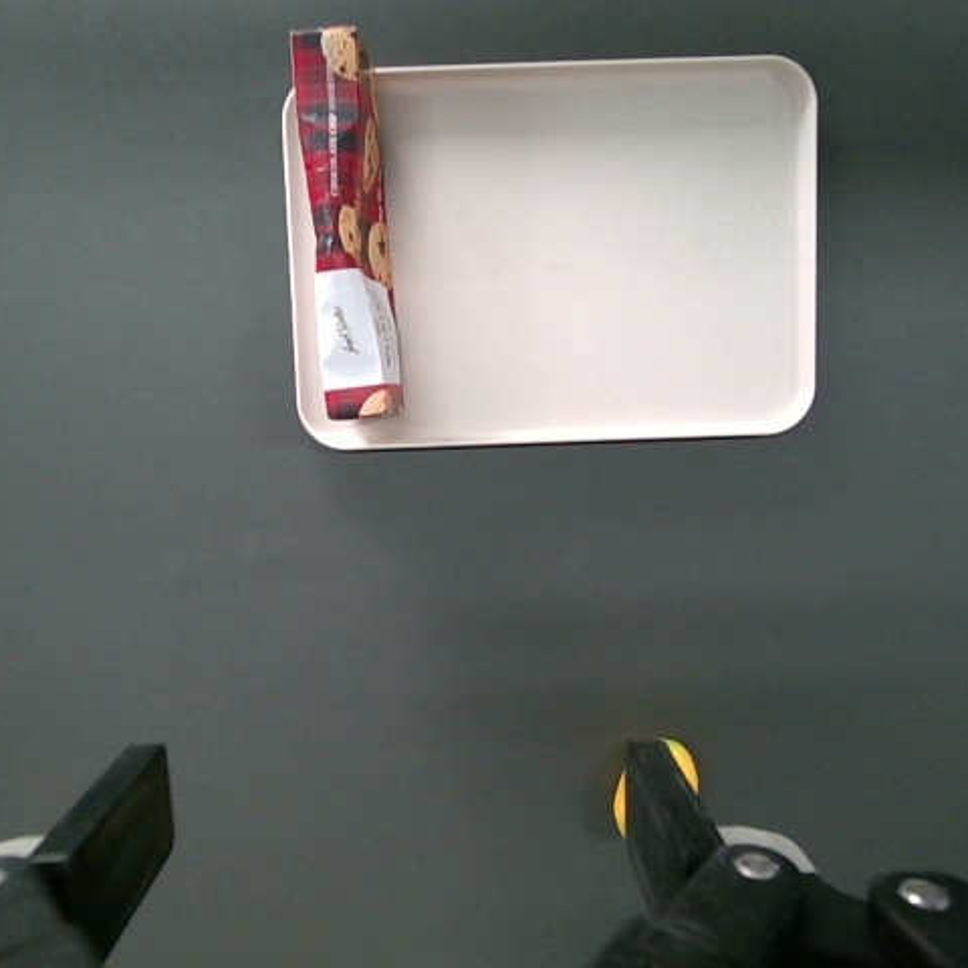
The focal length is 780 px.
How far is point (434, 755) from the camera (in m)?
0.607
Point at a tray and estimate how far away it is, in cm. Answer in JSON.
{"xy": [601, 220], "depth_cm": 56.5}
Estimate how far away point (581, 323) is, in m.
0.573
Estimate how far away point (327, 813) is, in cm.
61.2
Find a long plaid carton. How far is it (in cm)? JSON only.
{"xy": [329, 59], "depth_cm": 48.5}
